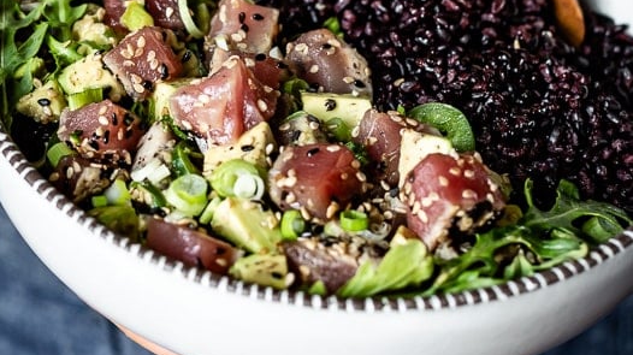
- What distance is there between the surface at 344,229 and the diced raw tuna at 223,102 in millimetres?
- Looks like 52 mm.
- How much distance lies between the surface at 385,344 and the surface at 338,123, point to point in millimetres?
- Around 84 mm, point to point.
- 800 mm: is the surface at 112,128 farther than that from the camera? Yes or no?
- no
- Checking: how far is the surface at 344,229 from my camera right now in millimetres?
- About 564 mm from the camera.
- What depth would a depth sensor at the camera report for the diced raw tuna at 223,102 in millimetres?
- Depth: 581 mm.
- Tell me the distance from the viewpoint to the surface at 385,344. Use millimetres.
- Estimated at 536 mm.
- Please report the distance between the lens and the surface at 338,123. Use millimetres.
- Around 600 mm.
